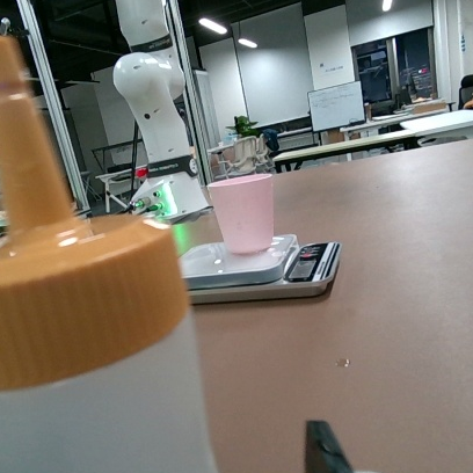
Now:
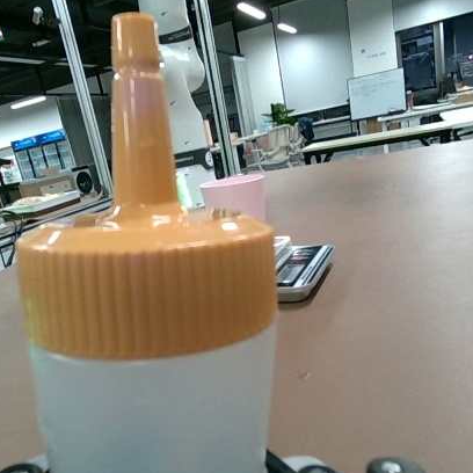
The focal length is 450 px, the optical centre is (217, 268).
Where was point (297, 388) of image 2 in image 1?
[341, 375]
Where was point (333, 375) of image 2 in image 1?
[374, 360]
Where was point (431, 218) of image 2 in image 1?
[423, 215]
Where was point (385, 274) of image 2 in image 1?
[395, 266]
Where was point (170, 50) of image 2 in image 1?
[153, 58]
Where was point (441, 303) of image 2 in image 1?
[458, 289]
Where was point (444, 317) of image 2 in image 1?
[466, 301]
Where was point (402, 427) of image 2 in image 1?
[459, 402]
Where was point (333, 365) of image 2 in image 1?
[371, 351]
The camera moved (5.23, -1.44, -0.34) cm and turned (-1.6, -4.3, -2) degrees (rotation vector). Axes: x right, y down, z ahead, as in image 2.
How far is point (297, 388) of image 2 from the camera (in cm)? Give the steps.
Same point in image 1: (341, 375)
Lens distortion: small
With the camera's turn undone = (341, 375) rotated by (1.6, 4.3, 2) degrees = (374, 369)
Shift in x = 374 − 297 = 77 px
Pixels from centre = 374 − 217 = 157 px
Depth = (focal length × move right − pixels from centre × move ahead) / shift = (450 × 5.23 − 157 × (-0.34)) / 77 = (2353.5 − (-53.38)) / 77 = 2406.88 / 77 = 31.3 cm
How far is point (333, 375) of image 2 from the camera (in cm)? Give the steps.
Same point in image 1: (374, 360)
Lens distortion: small
With the camera's turn undone = (374, 360) rotated by (1.6, 4.3, 2) degrees = (409, 356)
Shift in x = 409 − 333 = 76 px
Pixels from centre = 409 − 217 = 192 px
Depth = (focal length × move right − pixels from centre × move ahead) / shift = (450 × 5.23 − 192 × (-0.34)) / 76 = (2353.5 − (-65.28)) / 76 = 2418.78 / 76 = 31.8 cm
